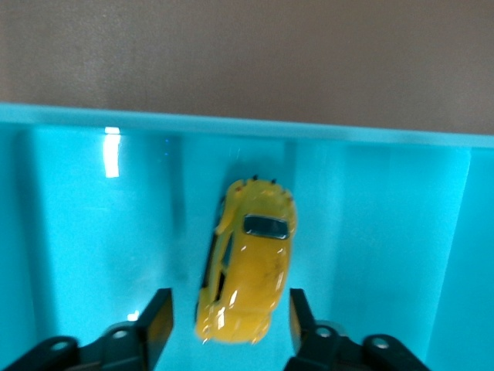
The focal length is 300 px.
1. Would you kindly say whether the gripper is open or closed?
It is open
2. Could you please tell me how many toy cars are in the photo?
One toy car
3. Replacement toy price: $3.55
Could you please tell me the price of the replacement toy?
$3.55
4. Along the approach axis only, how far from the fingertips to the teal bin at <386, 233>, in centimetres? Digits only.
5.4
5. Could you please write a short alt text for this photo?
A yellow toy car lies in a bright blue bin between two black gripper fingers.
